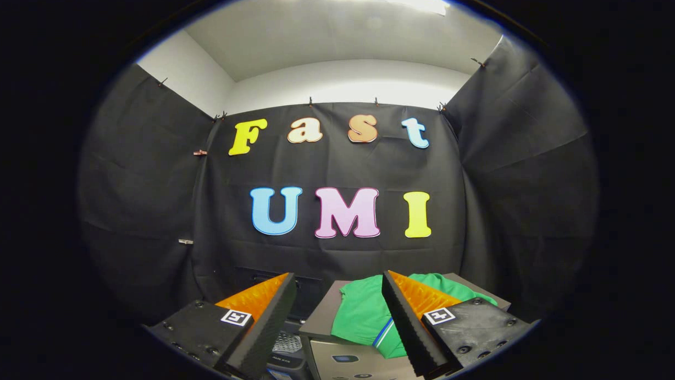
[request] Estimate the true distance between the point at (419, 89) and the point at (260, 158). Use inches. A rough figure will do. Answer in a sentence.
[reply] My estimate is 61 inches.
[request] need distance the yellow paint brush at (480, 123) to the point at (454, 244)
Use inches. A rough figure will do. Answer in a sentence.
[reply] I don't see any yellow paint brush in this image.
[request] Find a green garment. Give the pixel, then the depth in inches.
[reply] (363, 315), 10 inches
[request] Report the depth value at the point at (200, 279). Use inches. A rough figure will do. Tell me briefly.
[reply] 30 inches from the camera.
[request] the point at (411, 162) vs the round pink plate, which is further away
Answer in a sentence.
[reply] I can't find the round pink plate in this picture.
